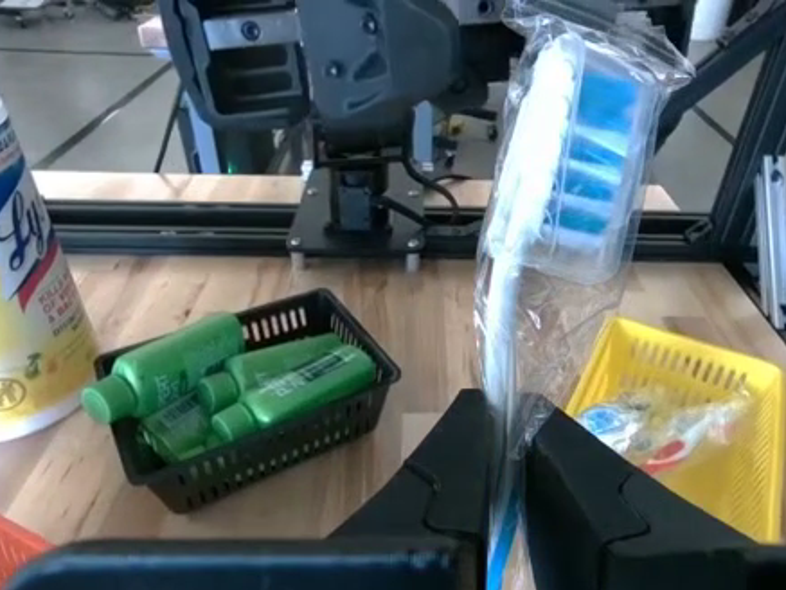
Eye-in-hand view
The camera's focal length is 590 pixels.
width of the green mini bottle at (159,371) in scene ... 3.4 cm
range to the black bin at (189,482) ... 31.0 cm
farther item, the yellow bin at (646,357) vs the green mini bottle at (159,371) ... The yellow bin
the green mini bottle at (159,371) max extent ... 9.6 cm
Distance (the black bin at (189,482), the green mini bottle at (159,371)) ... 6.4 cm
